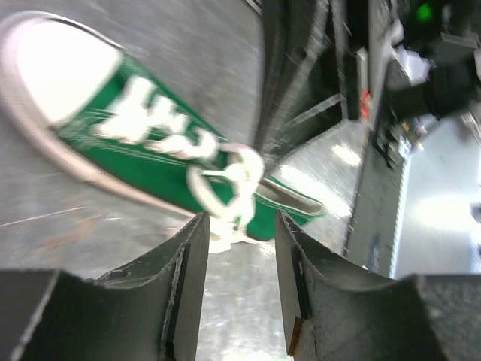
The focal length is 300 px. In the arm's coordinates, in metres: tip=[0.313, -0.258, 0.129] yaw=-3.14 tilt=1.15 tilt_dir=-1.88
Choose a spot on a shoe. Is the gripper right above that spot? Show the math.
Shoe: at (98, 113)
Where the gripper would land: (161, 225)
Gap right in the picture ≈ -0.061 m
Gap up in the picture ≈ 0.070 m
Picture right, in the arm's axes = (cos(yaw), sin(yaw)) = (cos(-3.14), sin(-3.14)) = (-1.000, -0.002)
Picture up, in the arm's axes = (-sin(yaw), cos(yaw)) = (0.002, -1.000)
Move = gap right · picture right + gap up · picture up = -0.061 · (-1.000, -0.002) + 0.070 · (0.002, -1.000) = (0.061, -0.070) m
Target = tip + move = (0.313, -0.258) + (0.061, -0.070) = (0.374, -0.328) m
Distance to move = √(0.061² + (-0.070)²) = 0.093 m
Lined up (within 0.02 m)? 0.093 ≥ 0.02, so no
